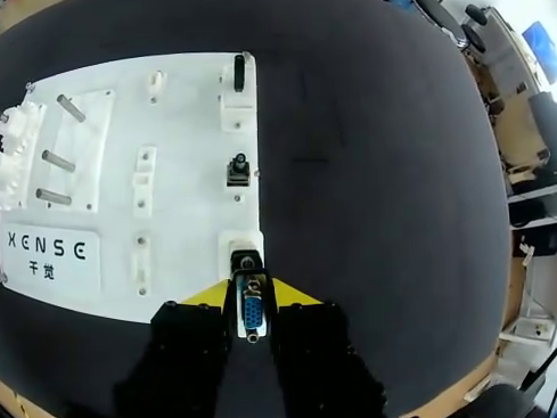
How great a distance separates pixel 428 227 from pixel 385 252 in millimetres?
70

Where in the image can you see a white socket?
(242, 244)

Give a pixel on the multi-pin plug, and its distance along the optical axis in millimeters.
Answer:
(251, 316), 95 millimeters

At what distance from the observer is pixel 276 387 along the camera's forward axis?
18.3cm

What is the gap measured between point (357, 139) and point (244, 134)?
0.372 feet

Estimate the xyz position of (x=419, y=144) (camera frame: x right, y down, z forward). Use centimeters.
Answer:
(17.2, -7.5, 24.7)

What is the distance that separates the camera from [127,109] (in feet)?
0.576

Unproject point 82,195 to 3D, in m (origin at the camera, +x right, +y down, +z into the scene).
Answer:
(-0.165, -0.009, 0.154)

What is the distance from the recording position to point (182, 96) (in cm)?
18.8

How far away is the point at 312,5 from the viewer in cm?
24.7

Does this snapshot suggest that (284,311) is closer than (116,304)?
Yes

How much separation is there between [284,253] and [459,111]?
354 mm

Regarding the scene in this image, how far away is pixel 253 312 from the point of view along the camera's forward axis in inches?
3.76

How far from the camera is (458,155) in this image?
26.4 cm

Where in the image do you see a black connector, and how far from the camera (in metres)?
(239, 170), 0.167 metres

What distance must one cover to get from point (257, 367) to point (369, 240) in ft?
0.511

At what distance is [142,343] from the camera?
162mm

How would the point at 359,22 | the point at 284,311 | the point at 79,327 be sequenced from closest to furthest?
the point at 284,311
the point at 79,327
the point at 359,22

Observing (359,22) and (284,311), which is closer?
(284,311)

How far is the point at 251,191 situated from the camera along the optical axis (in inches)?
7.50
